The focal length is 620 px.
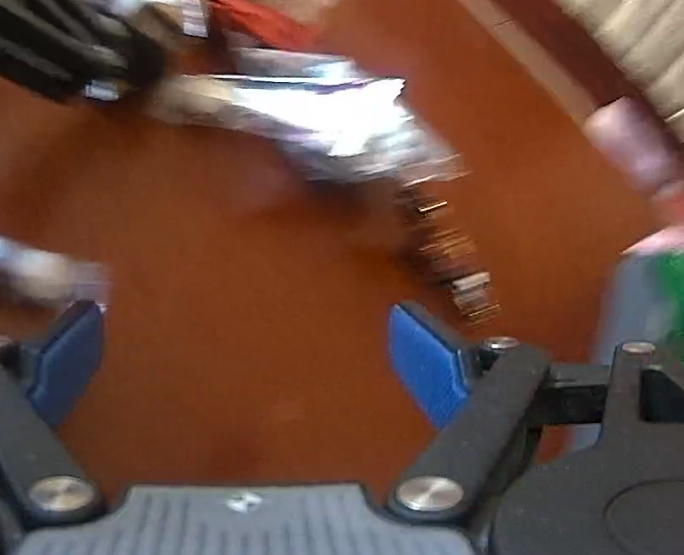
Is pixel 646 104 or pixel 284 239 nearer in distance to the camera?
pixel 284 239

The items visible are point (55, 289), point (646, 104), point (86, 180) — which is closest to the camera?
point (55, 289)

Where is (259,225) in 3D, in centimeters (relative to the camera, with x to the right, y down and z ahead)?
(-3.3, -2.1, 25.2)

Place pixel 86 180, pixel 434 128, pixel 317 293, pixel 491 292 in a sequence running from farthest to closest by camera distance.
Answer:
pixel 434 128 → pixel 491 292 → pixel 317 293 → pixel 86 180

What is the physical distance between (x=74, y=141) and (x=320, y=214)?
10.9cm

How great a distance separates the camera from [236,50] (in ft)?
0.92

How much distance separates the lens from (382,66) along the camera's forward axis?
37.3cm

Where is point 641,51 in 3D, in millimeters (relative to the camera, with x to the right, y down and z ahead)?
(876, -594, 1567)

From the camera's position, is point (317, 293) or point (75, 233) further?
point (317, 293)

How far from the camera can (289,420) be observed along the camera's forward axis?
0.22 m

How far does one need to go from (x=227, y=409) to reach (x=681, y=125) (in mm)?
1786

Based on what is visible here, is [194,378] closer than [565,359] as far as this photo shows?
Yes

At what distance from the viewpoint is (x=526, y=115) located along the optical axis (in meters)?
0.44

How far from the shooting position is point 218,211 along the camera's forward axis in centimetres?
24.5

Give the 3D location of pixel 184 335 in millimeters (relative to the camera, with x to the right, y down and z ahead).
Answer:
(-53, 21, 211)

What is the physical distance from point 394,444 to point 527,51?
1.76 m

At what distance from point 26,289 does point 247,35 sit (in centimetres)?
16.4

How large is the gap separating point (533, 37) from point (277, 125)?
68.66 inches

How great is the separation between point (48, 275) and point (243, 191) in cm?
9.2

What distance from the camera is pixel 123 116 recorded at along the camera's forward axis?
0.24 metres

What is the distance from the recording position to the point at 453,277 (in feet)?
0.98

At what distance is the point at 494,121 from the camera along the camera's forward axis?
0.41 m

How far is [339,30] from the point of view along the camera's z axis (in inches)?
14.56
